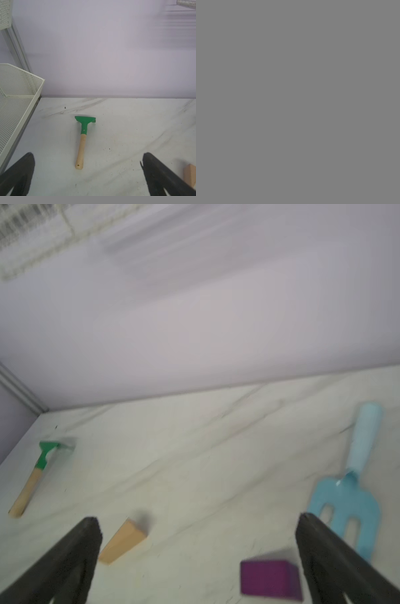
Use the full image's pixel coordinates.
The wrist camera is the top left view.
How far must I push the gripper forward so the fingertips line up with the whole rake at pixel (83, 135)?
188 mm or so.

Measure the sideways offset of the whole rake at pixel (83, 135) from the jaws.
Estimate: 20 mm to the left.

